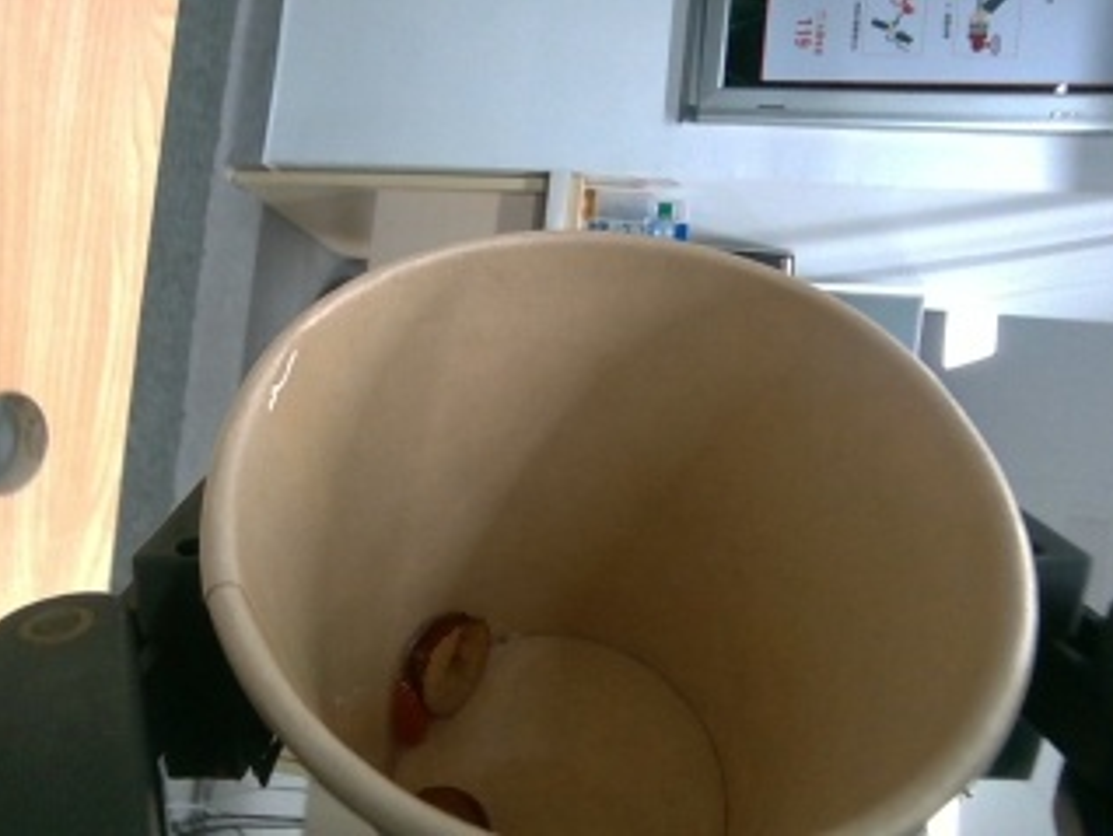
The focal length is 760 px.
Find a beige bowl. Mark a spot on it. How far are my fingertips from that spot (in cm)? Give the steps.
Where the fingertips would meet: at (565, 460), depth ≈ 11.2 cm
Beige bowl: at (582, 438), depth ≈ 12.2 cm
Forward = object depth − fingertip depth = 12.2 − 11.2 = 1.0 cm
Right of the fingertips ≈ 0.4 cm
Down from the fingertips ≈ -0.3 cm
Total distance = √(forward² + right² + down²) = √(1.0² + 0.4² + (-0.3)²) = 1.1 cm
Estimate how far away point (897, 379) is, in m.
0.084
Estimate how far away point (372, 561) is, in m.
0.106
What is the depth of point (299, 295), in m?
1.920
